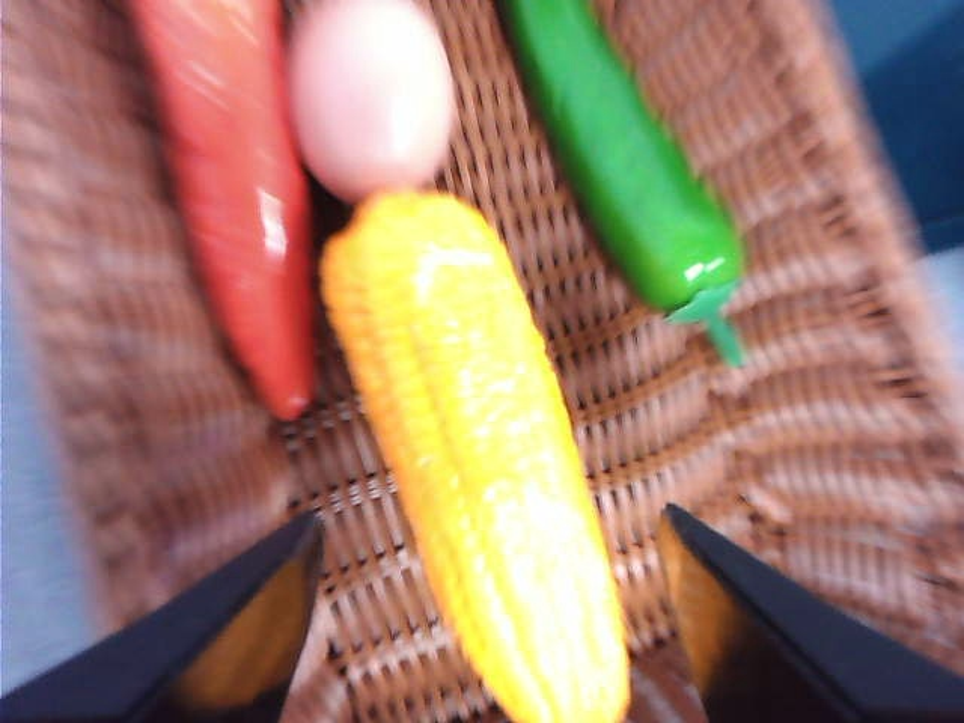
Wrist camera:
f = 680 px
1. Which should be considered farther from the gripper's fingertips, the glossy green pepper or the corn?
the glossy green pepper
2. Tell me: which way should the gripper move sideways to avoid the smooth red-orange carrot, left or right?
right
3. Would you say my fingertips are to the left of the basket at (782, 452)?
yes
